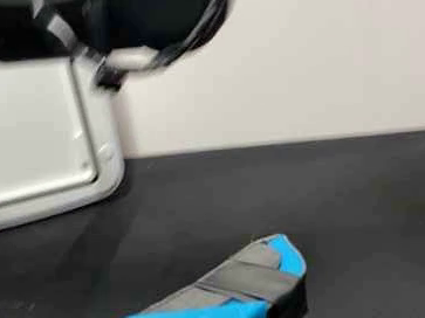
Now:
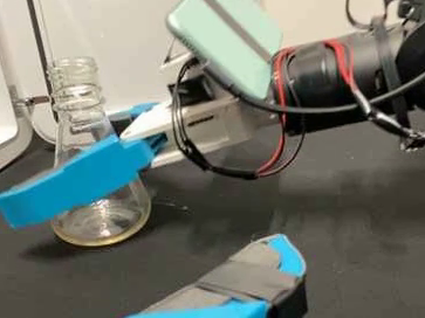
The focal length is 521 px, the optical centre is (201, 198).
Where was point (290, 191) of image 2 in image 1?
[140, 273]
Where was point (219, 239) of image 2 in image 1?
out of view
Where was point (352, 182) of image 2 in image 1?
[199, 257]
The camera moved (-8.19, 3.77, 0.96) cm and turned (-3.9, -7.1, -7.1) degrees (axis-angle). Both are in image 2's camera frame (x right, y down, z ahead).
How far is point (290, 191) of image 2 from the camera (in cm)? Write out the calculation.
In image 1: (140, 273)
Lens distortion: small
Without the rotation = (140, 273) rotated by (3.9, 7.1, 7.1) degrees = (198, 233)
Shift in x = 198 − 290 = -92 px
Pixels from centre = 198 − 201 = -3 px
Depth = (focal length × move right − pixels from centre × move ahead) / shift = (521 × (-8.19) − (-3) × 0.96) / (-92) = (-4266.99 − (-2.88)) / (-92) = -4264.11 / (-92) = 46.3 cm
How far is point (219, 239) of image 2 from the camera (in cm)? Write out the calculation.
In image 1: out of view, so can't triangulate
Depth by eye ≈ 39.8 cm
